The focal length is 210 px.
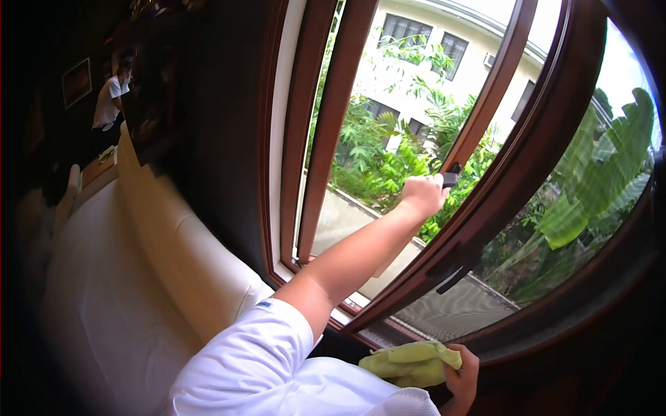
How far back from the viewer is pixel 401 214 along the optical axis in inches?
14.36

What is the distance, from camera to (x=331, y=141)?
43.2cm

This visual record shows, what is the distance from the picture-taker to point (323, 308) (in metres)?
0.26

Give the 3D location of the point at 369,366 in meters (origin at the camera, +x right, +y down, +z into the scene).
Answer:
(0.068, 0.445, 0.437)

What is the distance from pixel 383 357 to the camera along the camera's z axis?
0.43 meters

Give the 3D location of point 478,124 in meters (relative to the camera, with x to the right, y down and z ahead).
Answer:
(0.288, -0.161, 0.370)

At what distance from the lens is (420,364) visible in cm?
31.2

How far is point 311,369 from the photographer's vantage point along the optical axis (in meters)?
0.21

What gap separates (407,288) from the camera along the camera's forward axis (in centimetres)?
34.0

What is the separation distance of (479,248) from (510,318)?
32.0 centimetres

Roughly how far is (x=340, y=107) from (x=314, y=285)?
318 mm

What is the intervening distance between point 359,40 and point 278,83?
16.3cm

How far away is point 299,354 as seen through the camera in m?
0.19

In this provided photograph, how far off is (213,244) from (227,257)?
0.05 meters

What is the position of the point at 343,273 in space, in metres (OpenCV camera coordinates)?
(0.000, 0.101, 0.280)

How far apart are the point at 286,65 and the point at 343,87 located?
0.12 m

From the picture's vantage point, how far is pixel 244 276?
0.45m
